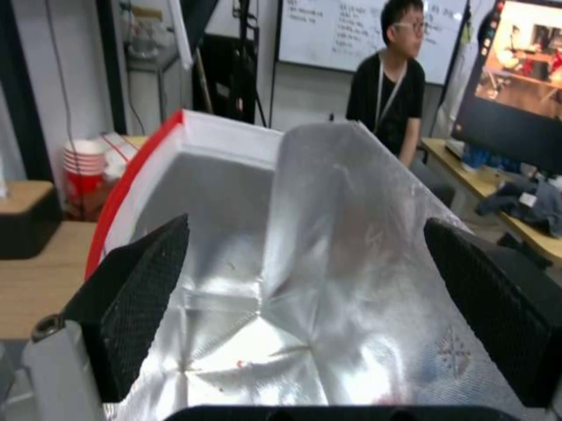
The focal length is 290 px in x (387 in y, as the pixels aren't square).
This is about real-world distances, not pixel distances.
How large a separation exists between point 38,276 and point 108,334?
1.970 feet

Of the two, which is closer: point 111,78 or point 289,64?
point 111,78

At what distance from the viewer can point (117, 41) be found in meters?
1.109

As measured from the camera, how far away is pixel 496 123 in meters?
0.966

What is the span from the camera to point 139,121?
1516mm

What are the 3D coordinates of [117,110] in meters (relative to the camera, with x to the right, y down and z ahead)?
(-0.703, -0.325, 1.176)

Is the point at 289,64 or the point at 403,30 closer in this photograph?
the point at 403,30

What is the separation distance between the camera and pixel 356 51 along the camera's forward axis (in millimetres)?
2224

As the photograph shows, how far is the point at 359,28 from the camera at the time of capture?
2.162 metres

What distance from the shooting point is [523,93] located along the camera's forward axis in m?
0.919

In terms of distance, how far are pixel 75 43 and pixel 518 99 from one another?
1454 millimetres

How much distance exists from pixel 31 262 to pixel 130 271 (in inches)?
24.62

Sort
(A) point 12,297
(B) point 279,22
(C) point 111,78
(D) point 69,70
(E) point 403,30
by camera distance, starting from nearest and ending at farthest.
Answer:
(A) point 12,297 < (D) point 69,70 < (C) point 111,78 < (E) point 403,30 < (B) point 279,22

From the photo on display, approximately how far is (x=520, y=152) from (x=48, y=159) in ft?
4.694

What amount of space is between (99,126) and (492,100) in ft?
4.735

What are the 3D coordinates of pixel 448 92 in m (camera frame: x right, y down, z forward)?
(1.292, -0.720, 2.234)

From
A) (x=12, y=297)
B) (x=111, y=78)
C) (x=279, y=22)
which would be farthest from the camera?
(x=279, y=22)

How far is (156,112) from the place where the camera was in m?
1.600

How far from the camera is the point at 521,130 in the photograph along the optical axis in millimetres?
940

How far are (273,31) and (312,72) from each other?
1.341 ft

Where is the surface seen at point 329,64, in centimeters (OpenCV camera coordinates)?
(35.2, -89.0, 224.6)

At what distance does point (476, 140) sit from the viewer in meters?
1.004

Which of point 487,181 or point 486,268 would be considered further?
point 487,181
